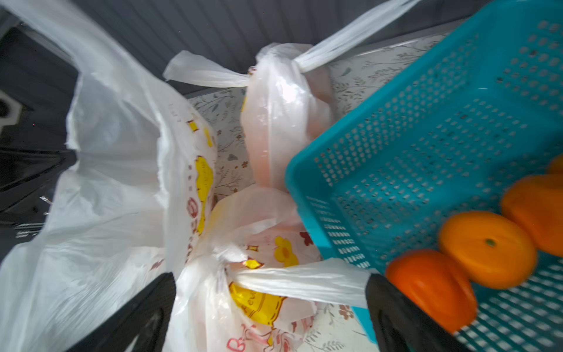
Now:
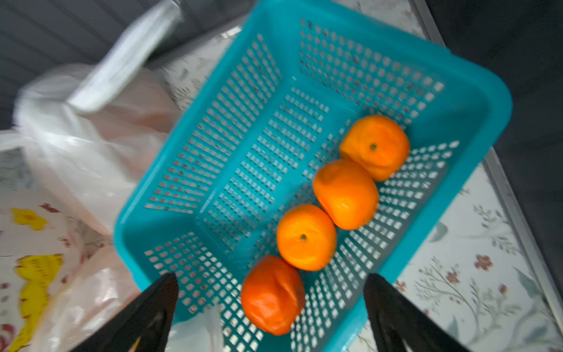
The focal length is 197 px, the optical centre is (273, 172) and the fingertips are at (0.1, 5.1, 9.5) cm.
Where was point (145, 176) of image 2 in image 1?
[324, 133]
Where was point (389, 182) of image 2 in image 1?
out of view
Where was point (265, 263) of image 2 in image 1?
[428, 252]
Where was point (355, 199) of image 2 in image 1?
out of view
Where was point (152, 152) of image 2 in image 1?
[323, 120]
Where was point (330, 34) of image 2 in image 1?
out of view
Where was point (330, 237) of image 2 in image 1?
[531, 255]
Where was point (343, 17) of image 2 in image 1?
out of view
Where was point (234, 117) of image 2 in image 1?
[399, 115]
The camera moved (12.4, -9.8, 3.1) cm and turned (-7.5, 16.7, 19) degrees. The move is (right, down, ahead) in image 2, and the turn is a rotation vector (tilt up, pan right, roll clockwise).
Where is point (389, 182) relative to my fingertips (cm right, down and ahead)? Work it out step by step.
Same point in image 1: out of view, so can't triangulate
Depth by eye ≈ 23.8 cm
Right of the camera ≈ 14.1 cm
Down from the camera ≈ 1.0 cm
From the fingertips = (right, down, depth) − fingertips = (14.1, 1.0, 23.8) − (0.1, 5.1, 9.5) = (14.0, -4.1, 14.3) cm
Between the fingers? no
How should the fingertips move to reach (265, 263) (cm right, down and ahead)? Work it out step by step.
Same point in image 1: (428, 252)
Lens distortion: small
Corrected for the turn = (428, 252) rotated by (7.5, -16.7, -19) degrees = (358, 178)
Parallax in x = 358 − 265 = 93 px
Pixels from centre = 358 − 273 = 85 px
Depth = (focal length × move right − pixels from centre × move ahead) / parallax = (197 × 12.4 − 85 × 3.1) / 93 = (2442.8 − 263.5) / 93 = 2179.3 / 93 = 23.4 cm
Right of the camera ≈ -0.9 cm
Down from the camera ≈ 10.0 cm
From the fingertips = (right, down, depth) − fingertips = (-0.9, 10.0, 23.4) − (0.1, 5.1, 9.5) = (-1.0, 4.9, 13.9) cm
Between the fingers? no
